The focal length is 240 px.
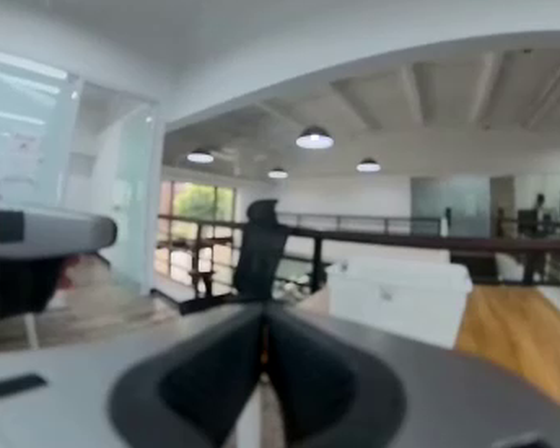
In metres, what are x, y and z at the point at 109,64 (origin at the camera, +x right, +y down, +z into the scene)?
(-1.938, -1.761, 2.020)

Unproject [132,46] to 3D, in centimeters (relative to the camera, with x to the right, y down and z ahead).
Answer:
(-180.6, -212.8, 218.6)

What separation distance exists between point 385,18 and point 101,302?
371.9cm

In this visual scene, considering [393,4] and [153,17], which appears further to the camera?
[153,17]

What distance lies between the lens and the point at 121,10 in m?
1.951

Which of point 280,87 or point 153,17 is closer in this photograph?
point 280,87

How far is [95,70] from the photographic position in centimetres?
190.4

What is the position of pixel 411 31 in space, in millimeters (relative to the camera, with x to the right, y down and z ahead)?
(876, -1197, 1178)

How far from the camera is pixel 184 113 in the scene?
8.302 feet

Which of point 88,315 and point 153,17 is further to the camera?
point 153,17

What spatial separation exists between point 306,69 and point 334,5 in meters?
0.621

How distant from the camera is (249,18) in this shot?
1977 mm

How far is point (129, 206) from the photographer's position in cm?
285.2

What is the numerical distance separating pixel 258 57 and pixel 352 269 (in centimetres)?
205.3

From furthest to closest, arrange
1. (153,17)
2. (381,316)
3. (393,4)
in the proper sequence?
(153,17) → (393,4) → (381,316)

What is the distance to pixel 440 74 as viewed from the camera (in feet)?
11.699

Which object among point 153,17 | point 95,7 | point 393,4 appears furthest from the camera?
point 153,17

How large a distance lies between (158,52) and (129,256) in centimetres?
271.3

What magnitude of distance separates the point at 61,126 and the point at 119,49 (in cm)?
117.4

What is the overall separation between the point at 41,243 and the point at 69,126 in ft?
9.177

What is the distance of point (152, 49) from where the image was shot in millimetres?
2383

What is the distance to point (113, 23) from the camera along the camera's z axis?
192.8 cm

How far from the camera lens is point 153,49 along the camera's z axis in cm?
239.9
